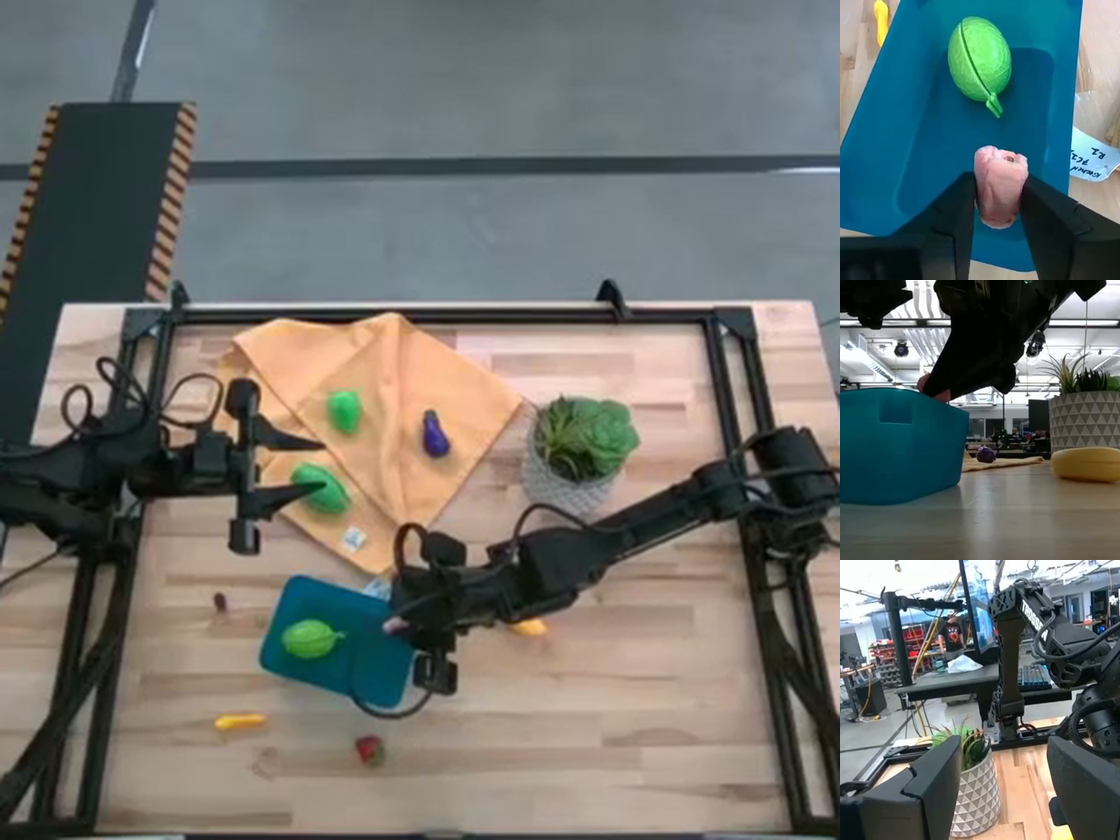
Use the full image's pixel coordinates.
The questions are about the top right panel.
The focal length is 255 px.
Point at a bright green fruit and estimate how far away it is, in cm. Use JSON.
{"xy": [979, 57], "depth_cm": 17.9}
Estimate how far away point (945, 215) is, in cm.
6.7
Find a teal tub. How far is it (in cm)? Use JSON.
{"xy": [885, 155], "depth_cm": 18.0}
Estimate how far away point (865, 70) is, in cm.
25.2
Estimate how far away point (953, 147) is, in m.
0.20
